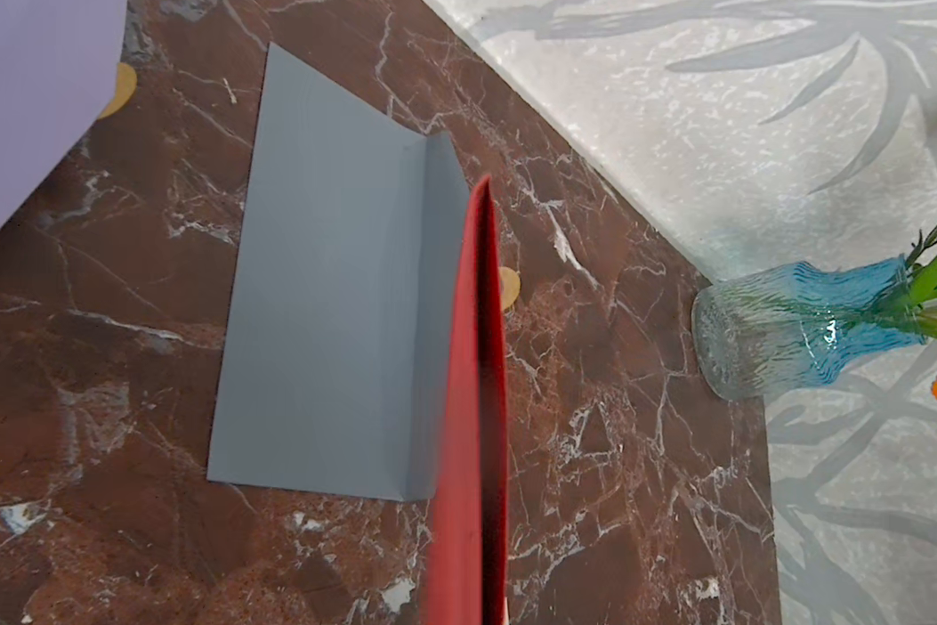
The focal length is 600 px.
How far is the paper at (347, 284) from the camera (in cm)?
33.9
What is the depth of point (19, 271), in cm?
22.6
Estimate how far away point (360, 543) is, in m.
0.31
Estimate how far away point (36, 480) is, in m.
0.22
